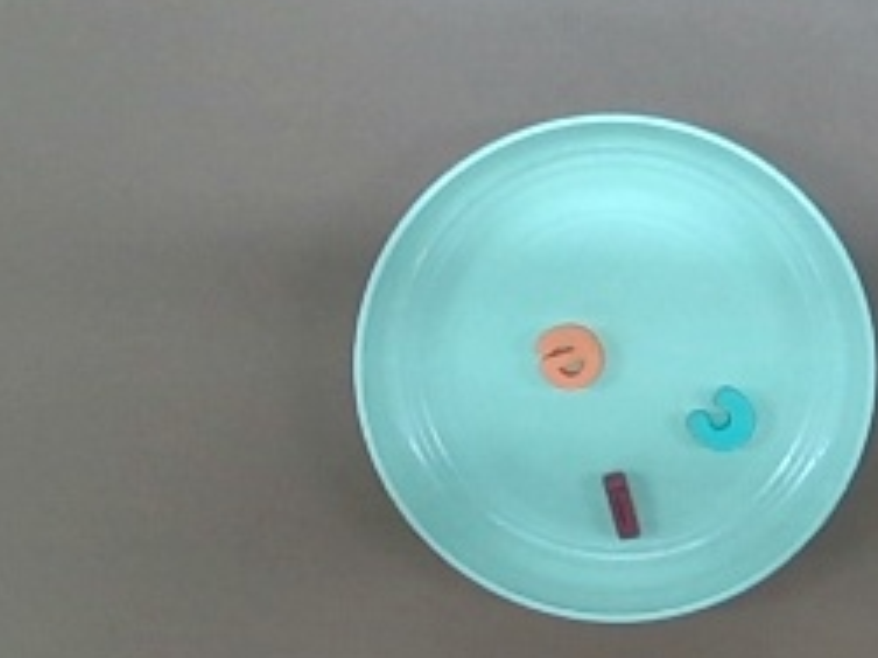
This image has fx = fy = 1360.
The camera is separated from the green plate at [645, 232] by 52.3 cm.
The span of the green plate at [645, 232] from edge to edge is 19.7 cm.
